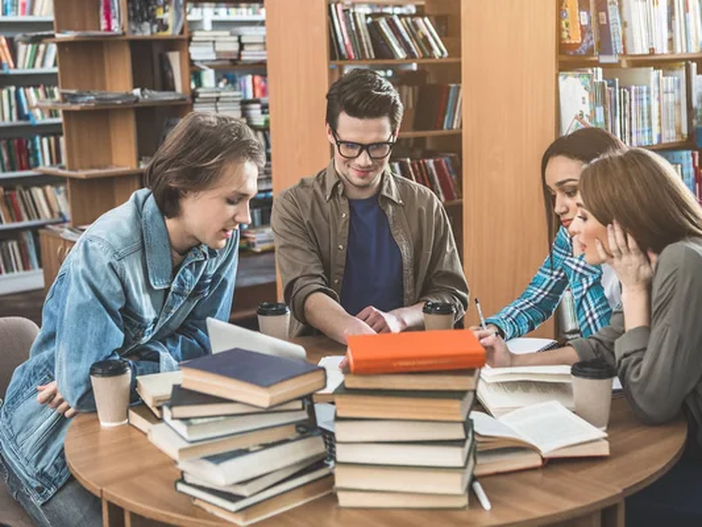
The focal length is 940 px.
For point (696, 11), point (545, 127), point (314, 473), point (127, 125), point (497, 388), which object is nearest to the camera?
point (314, 473)

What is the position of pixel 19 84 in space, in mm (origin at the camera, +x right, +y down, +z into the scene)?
(-2459, -1322, 6954)

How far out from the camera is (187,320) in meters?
2.14

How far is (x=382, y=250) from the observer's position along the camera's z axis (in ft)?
8.47

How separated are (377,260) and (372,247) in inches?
1.5

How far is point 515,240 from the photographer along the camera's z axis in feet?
12.2

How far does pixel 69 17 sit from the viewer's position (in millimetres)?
5312

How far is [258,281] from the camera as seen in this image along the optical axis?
5263 millimetres

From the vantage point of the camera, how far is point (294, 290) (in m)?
2.46

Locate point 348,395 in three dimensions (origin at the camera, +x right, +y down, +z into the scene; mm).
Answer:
(-4, 191, 1354)

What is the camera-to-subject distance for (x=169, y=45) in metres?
5.62

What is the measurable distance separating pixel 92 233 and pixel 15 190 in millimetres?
5243

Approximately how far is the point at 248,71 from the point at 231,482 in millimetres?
5449

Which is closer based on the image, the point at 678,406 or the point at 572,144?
the point at 678,406

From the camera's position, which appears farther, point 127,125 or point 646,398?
point 127,125

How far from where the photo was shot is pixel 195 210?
195cm

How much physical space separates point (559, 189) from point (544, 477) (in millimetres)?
1040

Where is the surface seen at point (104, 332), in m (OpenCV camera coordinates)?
(-0.47, 0.13, 1.79)

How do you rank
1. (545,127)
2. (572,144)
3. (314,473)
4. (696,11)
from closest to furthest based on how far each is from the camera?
(314,473) < (572,144) < (545,127) < (696,11)

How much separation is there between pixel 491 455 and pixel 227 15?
206 inches

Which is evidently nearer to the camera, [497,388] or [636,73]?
[497,388]

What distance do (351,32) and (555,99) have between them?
1.24 meters

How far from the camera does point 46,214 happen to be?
684 cm
